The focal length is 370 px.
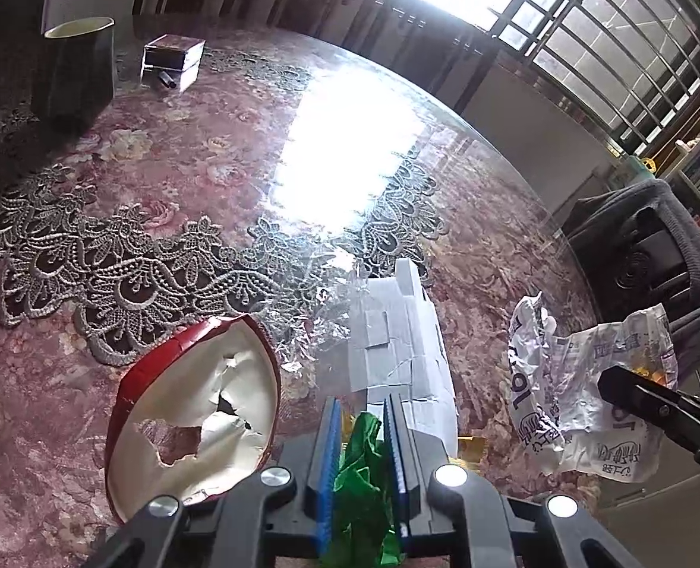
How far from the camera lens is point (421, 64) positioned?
101.1 cm

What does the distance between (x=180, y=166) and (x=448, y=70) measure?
1041 mm

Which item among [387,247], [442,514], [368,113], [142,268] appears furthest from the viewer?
[368,113]

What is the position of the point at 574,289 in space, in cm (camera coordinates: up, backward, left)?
(-0.1, -47.4, -33.6)

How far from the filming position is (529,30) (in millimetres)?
968

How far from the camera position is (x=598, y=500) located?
257 millimetres

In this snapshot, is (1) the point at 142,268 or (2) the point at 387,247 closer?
(1) the point at 142,268

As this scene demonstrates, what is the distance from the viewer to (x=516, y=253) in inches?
17.68

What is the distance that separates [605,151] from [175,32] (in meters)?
1.496

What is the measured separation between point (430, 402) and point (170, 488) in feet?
0.455

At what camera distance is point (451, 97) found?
1.076 m

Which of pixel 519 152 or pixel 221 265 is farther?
pixel 519 152

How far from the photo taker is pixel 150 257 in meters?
0.235

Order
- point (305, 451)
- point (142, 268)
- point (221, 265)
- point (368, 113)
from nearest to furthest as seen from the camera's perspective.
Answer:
point (305, 451), point (142, 268), point (221, 265), point (368, 113)

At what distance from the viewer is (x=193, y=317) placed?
0.223 metres

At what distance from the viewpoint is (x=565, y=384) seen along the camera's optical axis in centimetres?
15.3

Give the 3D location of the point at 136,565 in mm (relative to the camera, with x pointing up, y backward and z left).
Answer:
(-55, -48, 44)

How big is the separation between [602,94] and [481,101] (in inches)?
23.41

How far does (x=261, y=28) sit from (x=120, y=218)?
0.712 meters

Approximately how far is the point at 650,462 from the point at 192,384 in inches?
9.20

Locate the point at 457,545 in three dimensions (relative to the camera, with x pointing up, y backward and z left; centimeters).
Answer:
(-5.2, -5.8, -2.2)

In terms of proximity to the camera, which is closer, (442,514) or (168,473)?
(442,514)

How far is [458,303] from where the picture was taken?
1.102ft
